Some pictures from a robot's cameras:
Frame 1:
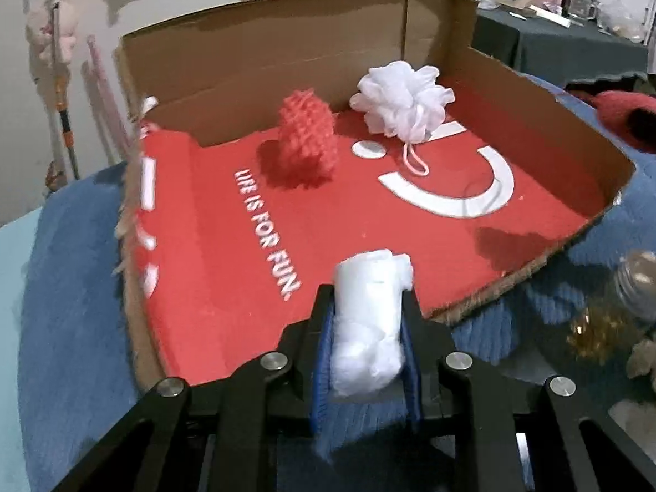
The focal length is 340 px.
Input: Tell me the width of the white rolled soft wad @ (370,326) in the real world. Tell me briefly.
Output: The white rolled soft wad @ (370,326) measures 0.8 in across.
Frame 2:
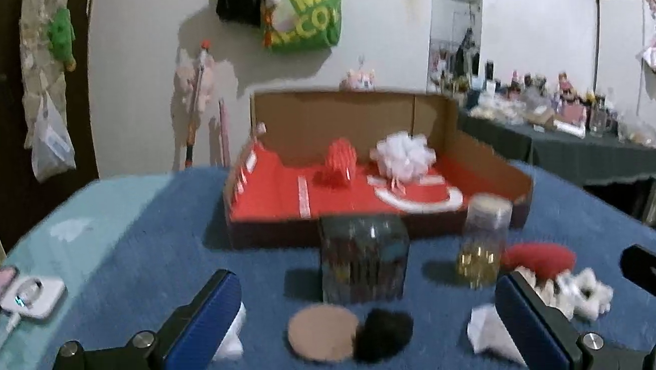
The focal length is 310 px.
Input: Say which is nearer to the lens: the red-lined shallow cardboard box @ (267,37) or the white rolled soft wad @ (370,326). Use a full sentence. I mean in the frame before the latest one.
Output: Between the red-lined shallow cardboard box @ (267,37) and the white rolled soft wad @ (370,326), the one more in the foreground is the white rolled soft wad.
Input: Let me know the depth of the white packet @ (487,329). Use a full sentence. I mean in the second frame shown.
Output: The range from the camera to the white packet @ (487,329) is 8.0 in.
